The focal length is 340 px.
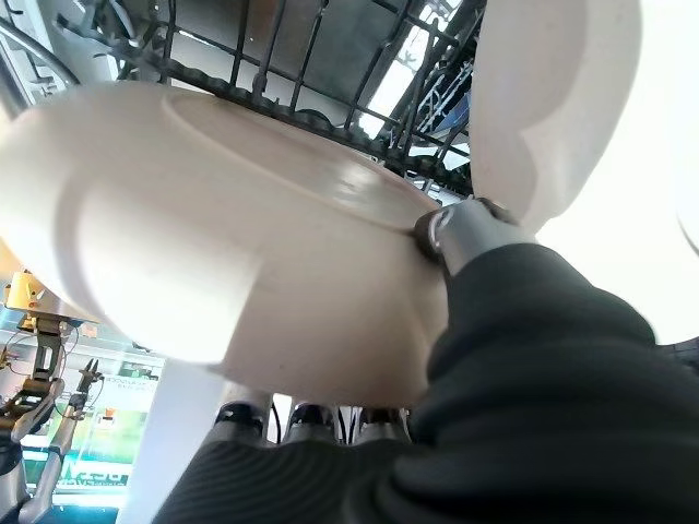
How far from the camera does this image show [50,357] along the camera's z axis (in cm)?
145.6

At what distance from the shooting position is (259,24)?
6.42 inches

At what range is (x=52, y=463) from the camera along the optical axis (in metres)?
1.263

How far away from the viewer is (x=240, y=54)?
172 mm

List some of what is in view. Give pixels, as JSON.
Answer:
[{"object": "black wire dishwasher rack", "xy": [261, 80]}, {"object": "cream round ceramic plate", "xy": [208, 230]}]

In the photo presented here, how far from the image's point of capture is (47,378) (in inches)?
56.78
